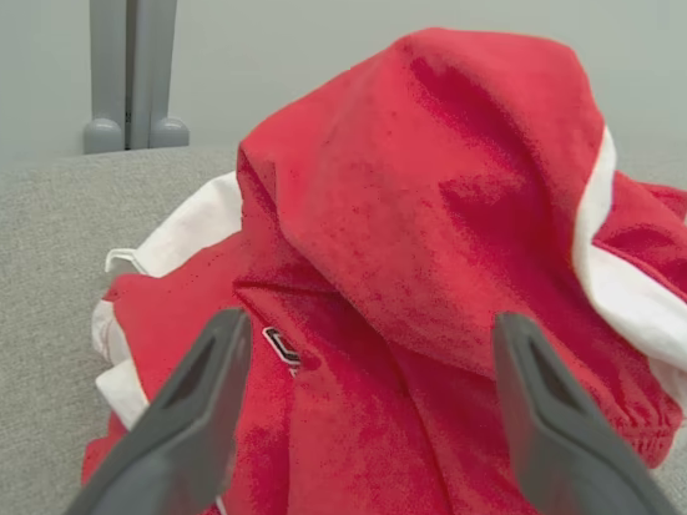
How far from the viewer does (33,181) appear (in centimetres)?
36.1

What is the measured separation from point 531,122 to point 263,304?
0.316ft

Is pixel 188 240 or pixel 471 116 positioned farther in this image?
pixel 188 240

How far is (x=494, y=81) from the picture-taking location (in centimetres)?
16.1

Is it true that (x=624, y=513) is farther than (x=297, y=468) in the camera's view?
No

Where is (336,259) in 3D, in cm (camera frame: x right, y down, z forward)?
(-0.2, 0.1, 16.8)

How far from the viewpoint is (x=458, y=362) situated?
0.515 feet

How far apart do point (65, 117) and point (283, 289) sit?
0.526 meters

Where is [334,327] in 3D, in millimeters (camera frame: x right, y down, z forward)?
(-2, 22, 188)

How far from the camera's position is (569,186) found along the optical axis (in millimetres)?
146

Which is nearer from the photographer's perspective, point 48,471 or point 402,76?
point 402,76

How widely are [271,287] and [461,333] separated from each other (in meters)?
0.071

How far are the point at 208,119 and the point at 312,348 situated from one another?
1.842 feet

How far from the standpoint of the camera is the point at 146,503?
0.071 m

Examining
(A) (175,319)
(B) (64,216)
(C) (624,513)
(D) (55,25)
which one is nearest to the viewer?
(C) (624,513)

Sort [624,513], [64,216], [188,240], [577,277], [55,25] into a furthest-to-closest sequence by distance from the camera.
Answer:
1. [55,25]
2. [64,216]
3. [188,240]
4. [577,277]
5. [624,513]

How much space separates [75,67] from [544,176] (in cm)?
56.9

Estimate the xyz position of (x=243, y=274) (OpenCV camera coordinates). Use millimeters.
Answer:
(-33, 6, 207)

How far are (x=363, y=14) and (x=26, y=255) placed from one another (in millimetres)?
496

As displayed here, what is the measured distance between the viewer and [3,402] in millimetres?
246

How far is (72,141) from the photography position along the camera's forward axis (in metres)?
0.643

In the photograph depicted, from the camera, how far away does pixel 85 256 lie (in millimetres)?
311

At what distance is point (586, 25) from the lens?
82.4 cm
